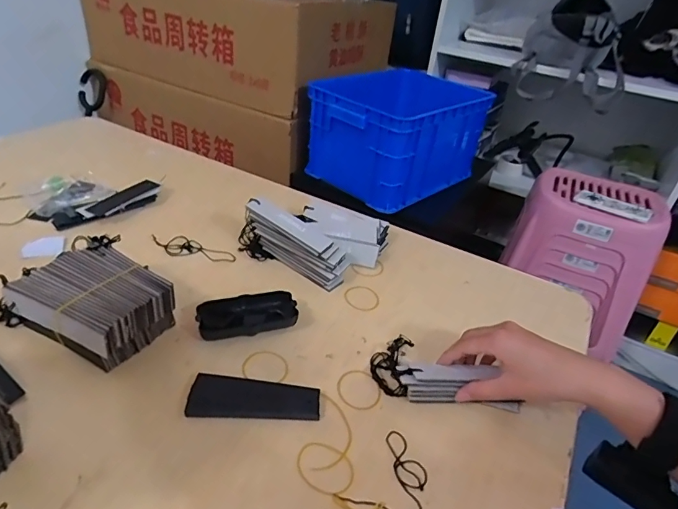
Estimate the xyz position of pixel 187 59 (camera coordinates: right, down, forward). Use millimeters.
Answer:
(-411, -529, 1207)

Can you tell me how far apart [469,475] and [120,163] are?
0.915 metres

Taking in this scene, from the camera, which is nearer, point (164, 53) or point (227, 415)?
point (227, 415)

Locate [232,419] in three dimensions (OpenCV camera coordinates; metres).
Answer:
(-0.099, 0.154, 0.415)

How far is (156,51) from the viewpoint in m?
1.248

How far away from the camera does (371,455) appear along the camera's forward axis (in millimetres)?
403

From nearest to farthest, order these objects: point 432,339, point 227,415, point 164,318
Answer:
point 227,415
point 164,318
point 432,339

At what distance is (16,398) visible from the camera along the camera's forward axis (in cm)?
41.3

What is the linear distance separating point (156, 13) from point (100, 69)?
0.971ft

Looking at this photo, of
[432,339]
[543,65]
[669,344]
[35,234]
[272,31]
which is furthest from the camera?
[669,344]

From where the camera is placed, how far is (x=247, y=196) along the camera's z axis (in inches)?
29.51

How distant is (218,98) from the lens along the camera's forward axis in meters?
1.200

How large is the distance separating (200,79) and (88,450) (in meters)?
1.059

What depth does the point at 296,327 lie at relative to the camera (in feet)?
1.724

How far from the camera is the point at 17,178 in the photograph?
735 millimetres

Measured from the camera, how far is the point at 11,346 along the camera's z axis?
465mm

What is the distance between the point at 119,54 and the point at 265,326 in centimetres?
120.2

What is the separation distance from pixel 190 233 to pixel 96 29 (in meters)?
1.046

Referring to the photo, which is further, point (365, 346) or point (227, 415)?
point (365, 346)

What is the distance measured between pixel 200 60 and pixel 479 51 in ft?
2.587

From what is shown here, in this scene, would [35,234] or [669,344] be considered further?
[669,344]

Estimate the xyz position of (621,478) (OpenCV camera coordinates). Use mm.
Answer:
(241, 191, 378)

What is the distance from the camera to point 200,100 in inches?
48.21
